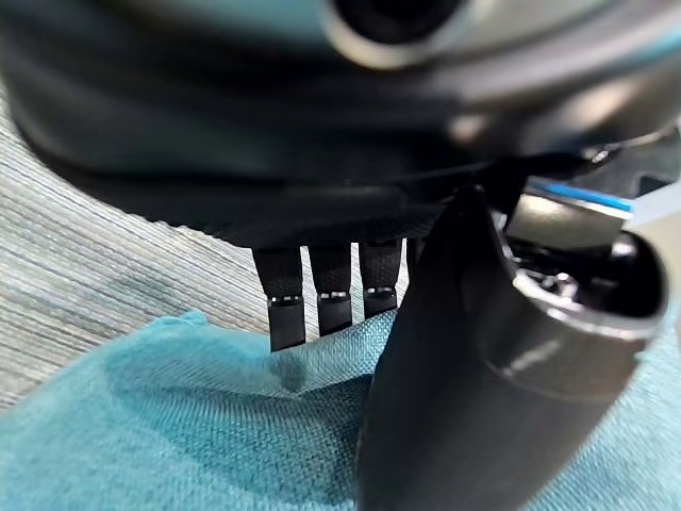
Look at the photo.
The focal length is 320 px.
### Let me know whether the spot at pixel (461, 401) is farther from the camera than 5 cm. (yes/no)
Yes.

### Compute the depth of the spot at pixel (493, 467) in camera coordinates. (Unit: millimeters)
73 mm.

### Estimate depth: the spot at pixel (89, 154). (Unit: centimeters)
6.4 cm.

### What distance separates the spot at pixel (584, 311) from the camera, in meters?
0.048 m.

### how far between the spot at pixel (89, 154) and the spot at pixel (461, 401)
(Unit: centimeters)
8.7 cm.

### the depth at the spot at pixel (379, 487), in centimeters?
8.0 cm.

